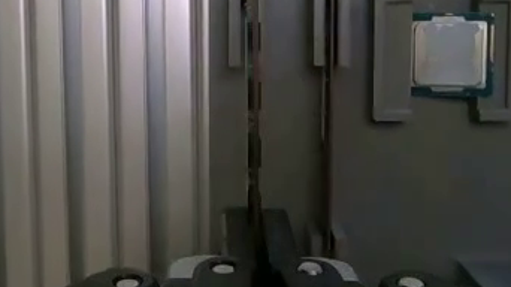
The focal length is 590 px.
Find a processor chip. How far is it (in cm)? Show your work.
Location: (453, 50)
Edge pixels: (452, 14), (452, 96)
Apparent span = 96 - 14 = 82 px
True span: about 3.6 cm
Distance from the camera = focal length * true span / apparent span = 590 * 3.6 / 82 = 25.9 cm
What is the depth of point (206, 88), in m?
0.276
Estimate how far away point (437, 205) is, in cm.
27.0
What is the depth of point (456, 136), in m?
0.268
